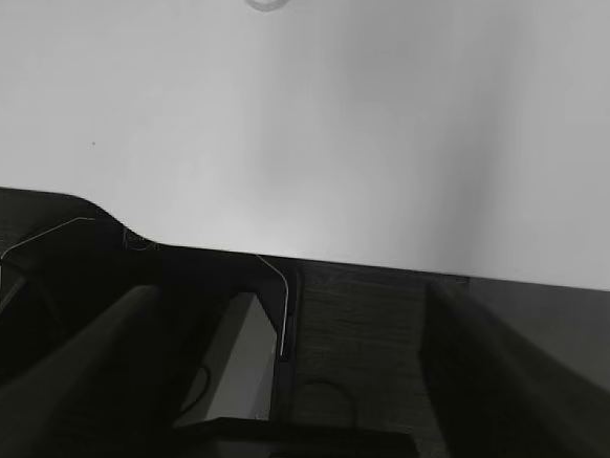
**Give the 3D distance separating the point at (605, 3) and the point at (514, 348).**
approx. 25.3 centimeters

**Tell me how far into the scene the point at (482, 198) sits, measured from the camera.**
approx. 29.2 centimeters

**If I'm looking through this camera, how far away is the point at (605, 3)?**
approx. 26.6 centimeters

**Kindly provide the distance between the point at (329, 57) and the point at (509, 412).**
approx. 23.4 centimeters

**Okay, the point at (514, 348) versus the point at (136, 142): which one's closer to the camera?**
the point at (514, 348)

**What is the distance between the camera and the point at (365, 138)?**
approx. 28.8 centimeters

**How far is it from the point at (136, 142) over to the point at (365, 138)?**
approx. 13.1 centimeters

